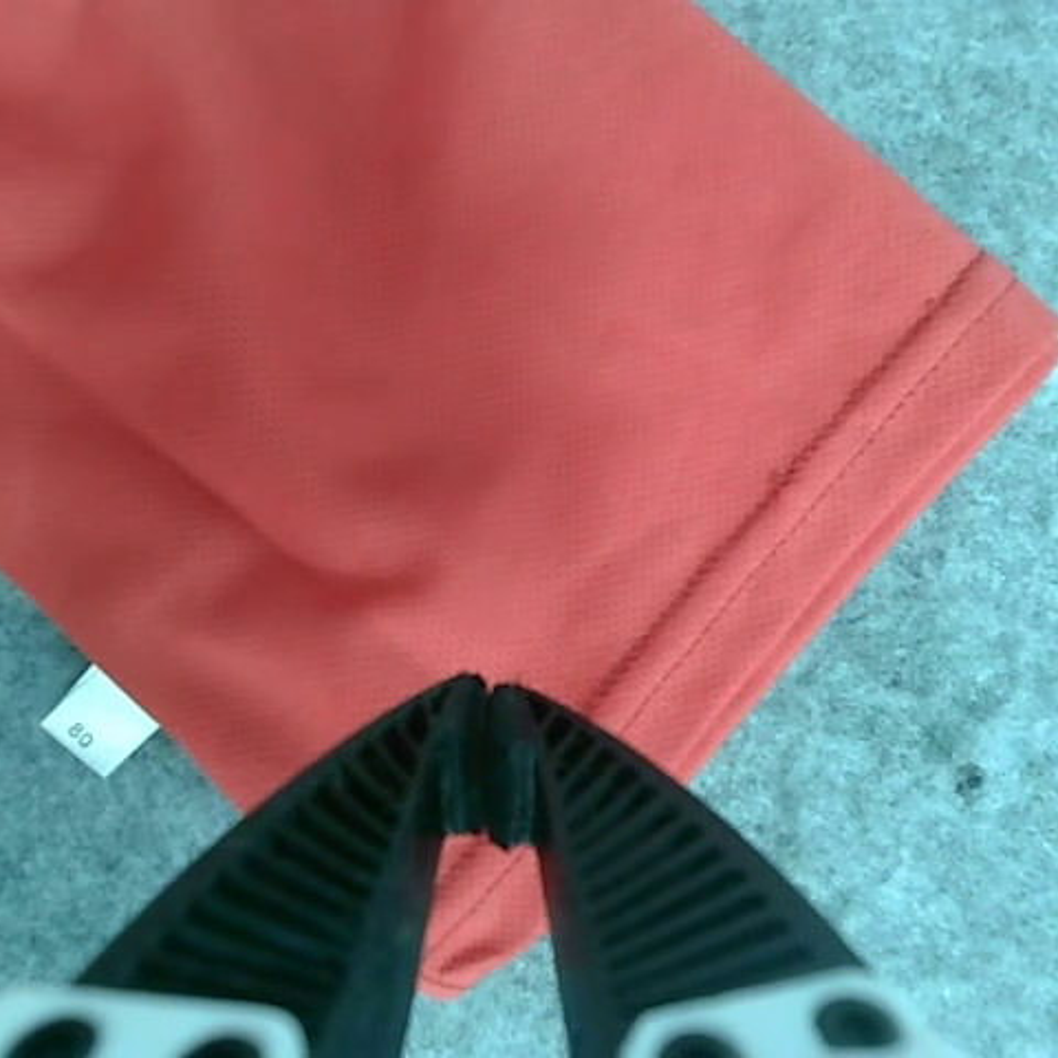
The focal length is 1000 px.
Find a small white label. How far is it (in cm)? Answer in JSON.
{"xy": [100, 719], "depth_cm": 17.1}
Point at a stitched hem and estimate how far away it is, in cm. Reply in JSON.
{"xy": [865, 430], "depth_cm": 16.8}
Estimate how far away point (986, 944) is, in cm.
17.7
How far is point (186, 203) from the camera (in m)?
0.17
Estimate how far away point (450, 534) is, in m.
0.17
